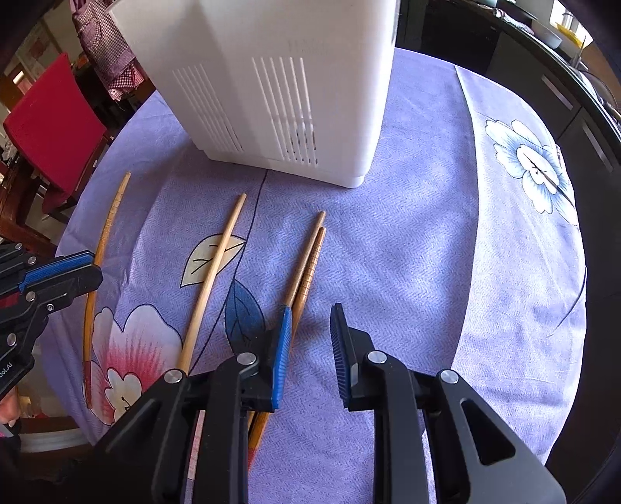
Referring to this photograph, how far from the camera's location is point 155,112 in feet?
0.75

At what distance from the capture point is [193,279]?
14.8 cm

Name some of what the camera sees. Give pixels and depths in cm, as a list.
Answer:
- chopsticks (209, 279): 14.3 cm

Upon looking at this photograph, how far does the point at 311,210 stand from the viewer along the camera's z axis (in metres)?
0.15

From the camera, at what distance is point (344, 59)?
6.5 centimetres

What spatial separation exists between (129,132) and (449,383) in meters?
0.40

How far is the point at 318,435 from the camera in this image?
0.11m

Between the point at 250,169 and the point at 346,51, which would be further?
the point at 250,169

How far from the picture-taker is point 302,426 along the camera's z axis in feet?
0.38

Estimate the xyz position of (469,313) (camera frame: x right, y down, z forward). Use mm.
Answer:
(101, 36, 122)

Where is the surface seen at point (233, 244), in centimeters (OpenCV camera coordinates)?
(-4.9, -0.7, 15.3)

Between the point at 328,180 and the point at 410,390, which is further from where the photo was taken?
the point at 328,180

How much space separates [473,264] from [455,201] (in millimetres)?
48

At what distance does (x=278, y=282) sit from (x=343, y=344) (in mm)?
65

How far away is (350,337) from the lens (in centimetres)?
9.3

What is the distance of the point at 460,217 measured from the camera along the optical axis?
0.14 meters

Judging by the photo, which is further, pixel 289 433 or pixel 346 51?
pixel 289 433

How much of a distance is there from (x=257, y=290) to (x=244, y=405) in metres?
0.08
